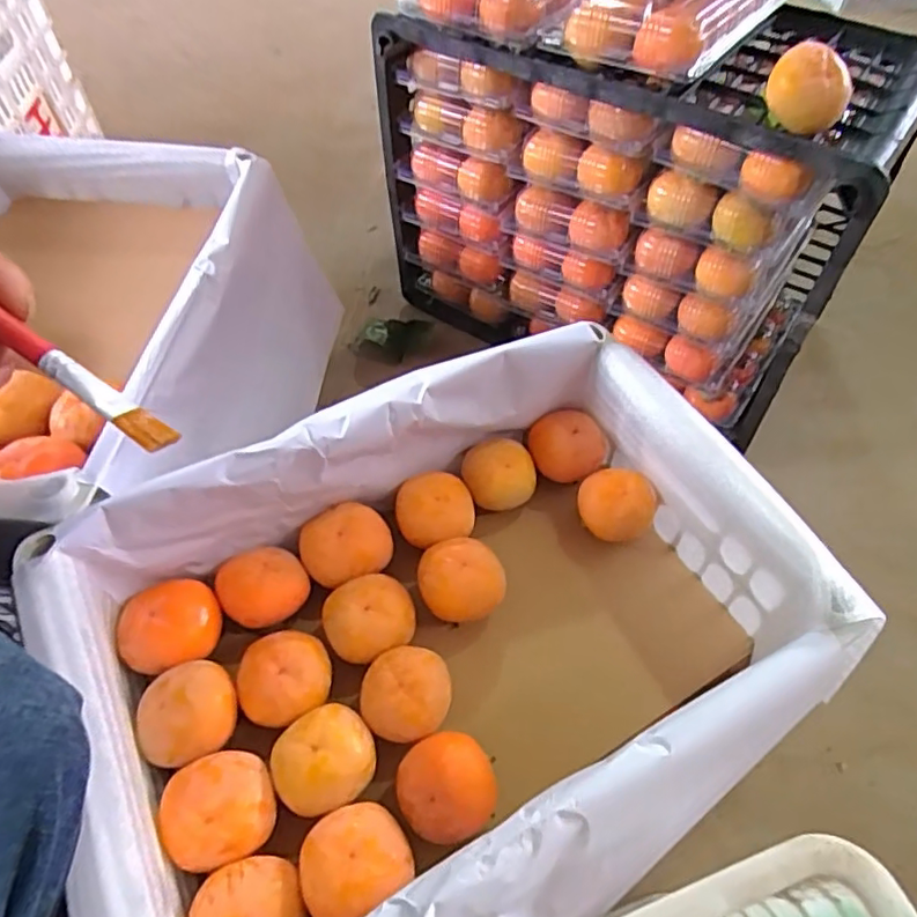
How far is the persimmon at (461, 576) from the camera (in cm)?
47.6
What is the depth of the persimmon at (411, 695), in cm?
42.8
